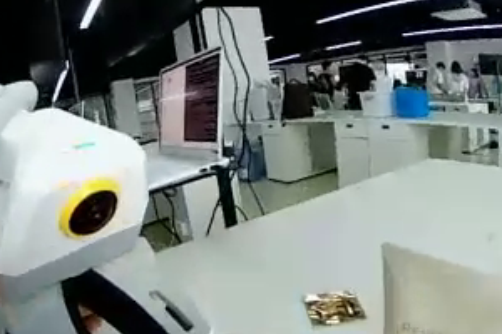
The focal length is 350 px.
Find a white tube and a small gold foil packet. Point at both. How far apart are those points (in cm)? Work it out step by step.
White tube: pixel (461, 324), depth: about 8.9 cm
Small gold foil packet: pixel (327, 308), depth: about 39.8 cm
Difference across the image: about 8.1 cm
Depth difference = 39.8 - 8.9 = 30.9 cm
Total distance = sqrt(difference across the image^2 + depth difference^2) = sqrt(8.1^2 + 30.9^2) = 31.9 cm
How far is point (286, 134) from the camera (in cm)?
366.8
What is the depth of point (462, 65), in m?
4.231
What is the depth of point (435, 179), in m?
0.832
